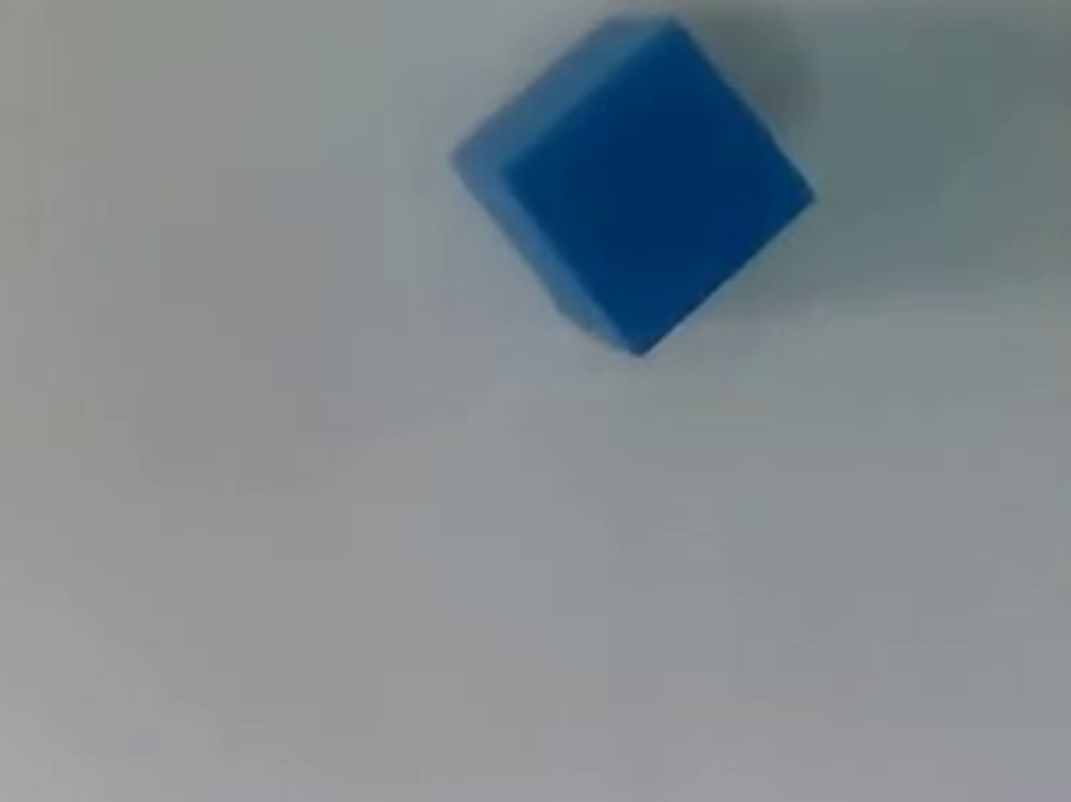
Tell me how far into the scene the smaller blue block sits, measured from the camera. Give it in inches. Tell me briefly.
Maybe 10.4 inches.
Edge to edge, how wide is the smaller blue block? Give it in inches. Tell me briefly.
1.4 inches or so.
